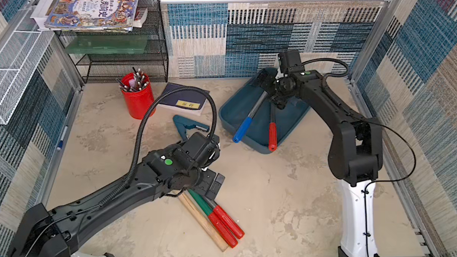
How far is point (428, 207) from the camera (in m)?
0.880
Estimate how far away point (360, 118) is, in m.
0.617
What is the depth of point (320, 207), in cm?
88.8
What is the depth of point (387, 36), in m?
1.051
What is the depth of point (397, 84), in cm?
100.9
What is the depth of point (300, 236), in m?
0.834
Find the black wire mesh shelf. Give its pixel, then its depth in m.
(154, 59), 1.182 m
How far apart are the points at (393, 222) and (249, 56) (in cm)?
75.3
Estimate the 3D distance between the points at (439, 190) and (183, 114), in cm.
83.9
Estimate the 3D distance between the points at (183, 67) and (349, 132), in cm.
77.4
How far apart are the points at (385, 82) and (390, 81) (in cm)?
2.4
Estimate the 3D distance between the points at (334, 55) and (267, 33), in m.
0.309
